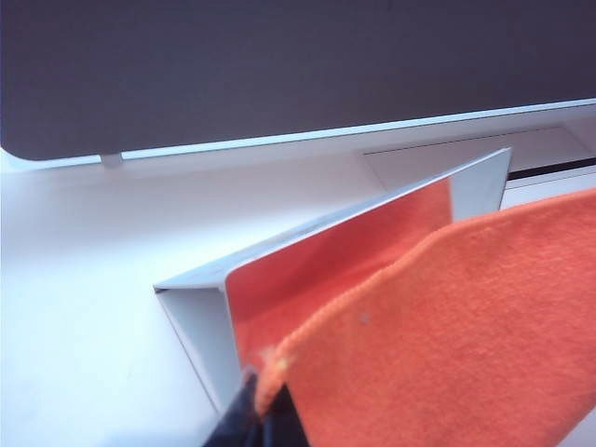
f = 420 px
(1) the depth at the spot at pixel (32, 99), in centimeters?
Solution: 40.9
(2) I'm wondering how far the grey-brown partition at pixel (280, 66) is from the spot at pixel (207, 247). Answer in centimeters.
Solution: 21.6
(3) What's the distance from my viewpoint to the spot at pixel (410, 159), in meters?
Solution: 0.590
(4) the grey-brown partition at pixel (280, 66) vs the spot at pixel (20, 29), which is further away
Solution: grey-brown partition at pixel (280, 66)
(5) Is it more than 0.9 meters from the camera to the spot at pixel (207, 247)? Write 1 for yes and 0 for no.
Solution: 0
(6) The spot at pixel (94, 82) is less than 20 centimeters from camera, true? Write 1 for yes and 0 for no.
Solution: 0
